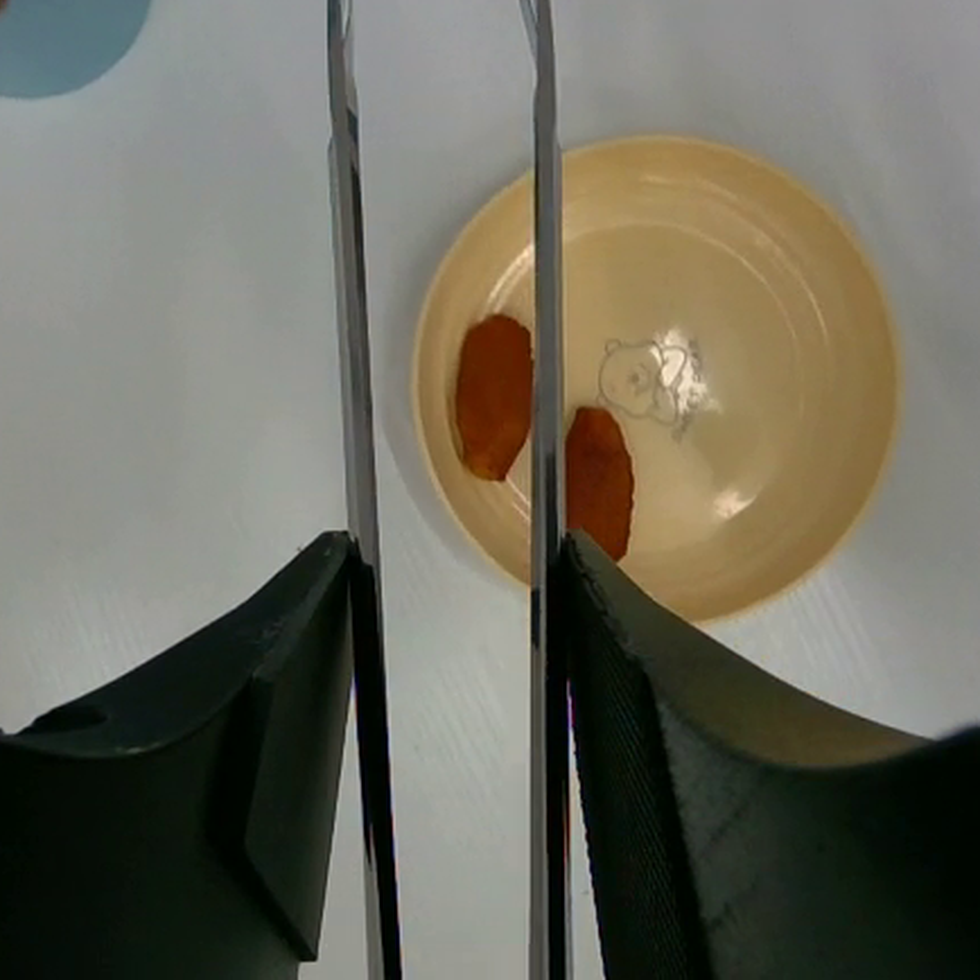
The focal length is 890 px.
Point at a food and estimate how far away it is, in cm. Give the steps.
Pixel: (493, 375)
Edge pixels: (493, 317), (493, 479)
Size in the image = 479 - 317 = 162 px
Physical size ≈ 6.7 cm
Distance from the camera = focal length × physical size / size in the image = 890 × 6.7 / 162 = 36.8 cm
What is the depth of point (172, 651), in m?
0.095
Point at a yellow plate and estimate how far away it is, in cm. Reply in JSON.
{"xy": [730, 330], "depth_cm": 37.6}
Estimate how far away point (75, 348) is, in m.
0.370
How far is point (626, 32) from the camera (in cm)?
37.8
